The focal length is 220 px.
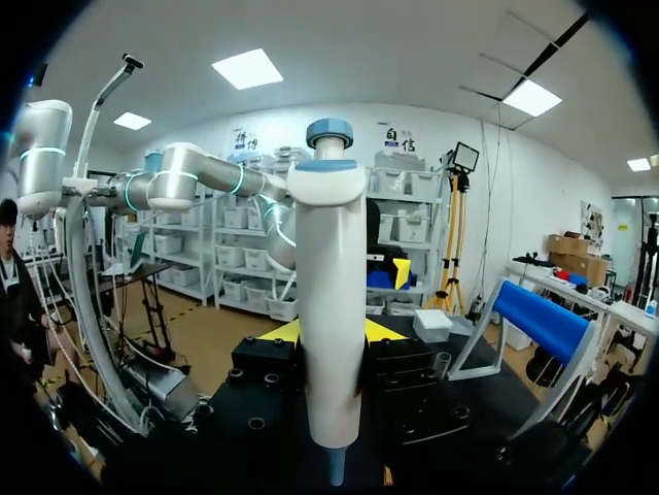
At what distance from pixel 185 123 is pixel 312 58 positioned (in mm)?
2494

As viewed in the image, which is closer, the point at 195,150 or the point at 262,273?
the point at 195,150

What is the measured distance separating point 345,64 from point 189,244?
311.5 cm

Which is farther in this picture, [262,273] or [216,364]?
[262,273]

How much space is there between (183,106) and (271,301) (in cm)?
289.3

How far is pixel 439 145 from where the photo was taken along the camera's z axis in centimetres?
222.5

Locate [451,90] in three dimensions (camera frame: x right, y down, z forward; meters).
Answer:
(1.278, -1.639, 1.682)

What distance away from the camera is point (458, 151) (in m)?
1.426

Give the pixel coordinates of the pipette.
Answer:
(330, 299)

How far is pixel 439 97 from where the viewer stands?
74.47 inches

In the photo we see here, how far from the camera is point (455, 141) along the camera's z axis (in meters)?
2.184

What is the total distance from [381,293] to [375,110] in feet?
7.126

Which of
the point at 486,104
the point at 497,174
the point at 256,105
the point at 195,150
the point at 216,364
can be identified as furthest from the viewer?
the point at 256,105

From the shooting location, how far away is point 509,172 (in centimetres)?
209.8

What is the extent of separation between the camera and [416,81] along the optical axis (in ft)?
5.582

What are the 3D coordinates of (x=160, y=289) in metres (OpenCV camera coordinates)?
(-2.597, 0.718, 2.419)

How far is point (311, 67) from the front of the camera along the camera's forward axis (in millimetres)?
1652

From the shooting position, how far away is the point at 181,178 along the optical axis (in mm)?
434
